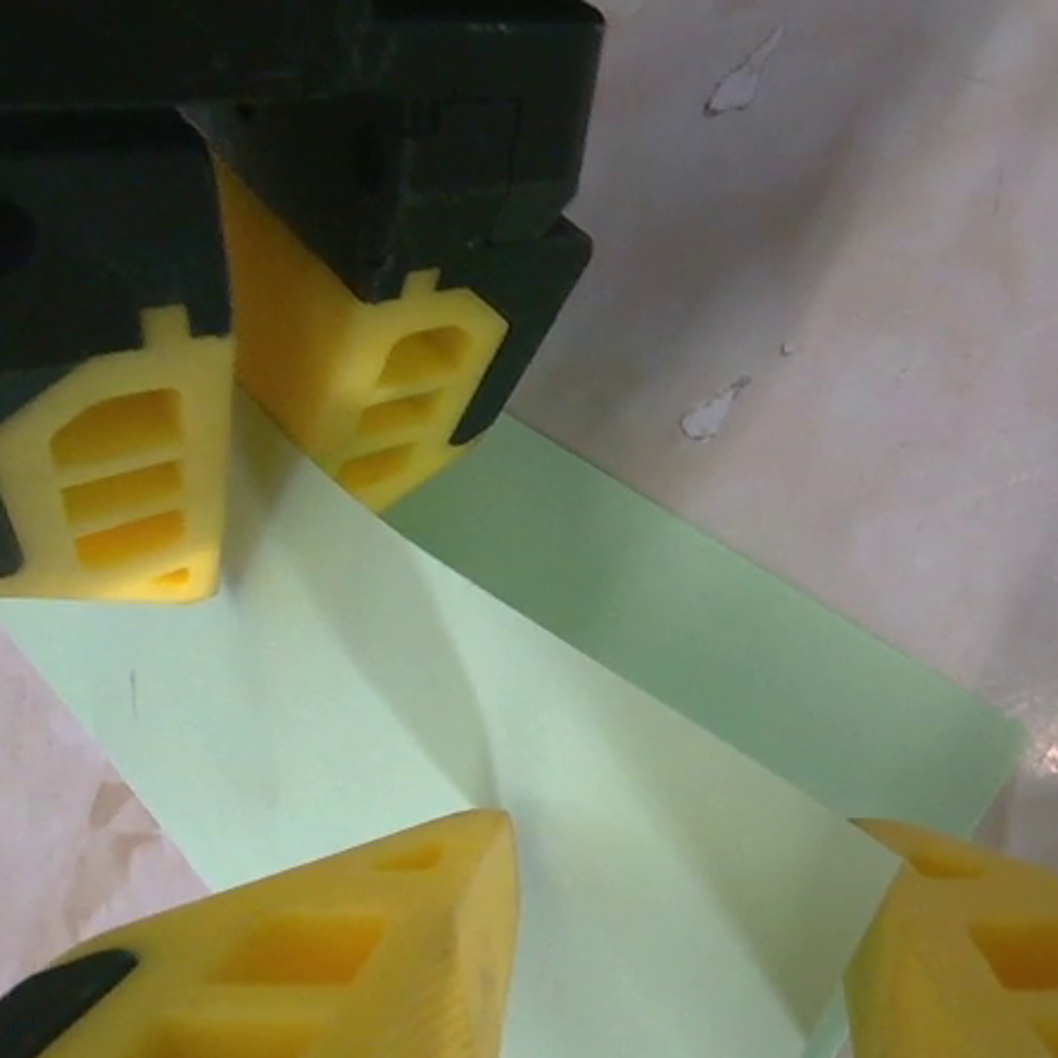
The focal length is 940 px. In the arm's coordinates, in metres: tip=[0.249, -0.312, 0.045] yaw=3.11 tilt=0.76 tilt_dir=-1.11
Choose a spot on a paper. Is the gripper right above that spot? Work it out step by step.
Paper: pixel (845, 716)
Where the gripper would land: (780, 827)
Gap right in the picture: about 0.010 m
Gap up in the picture: about 0.014 m
Picture right, in the arm's axes = (cos(yaw), sin(yaw)) = (cos(3.11), sin(3.11)) = (-1.000, 0.032)
Picture up, in the arm's axes = (-sin(yaw), cos(yaw)) = (-0.032, -1.000)
Move = gap right * picture right + gap up * picture up = 0.010 * (-1.000, 0.032) + 0.014 * (-0.032, -1.000) = (-0.010, -0.014) m
Target = tip + move = (0.249, -0.312) + (-0.010, -0.014) = (0.239, -0.326) m
Distance to move = sqrt((-0.010)^2 + (-0.014)^2) = 0.017 m
Lined up (within 0.02 m)? 0.017 < 0.02, so yes
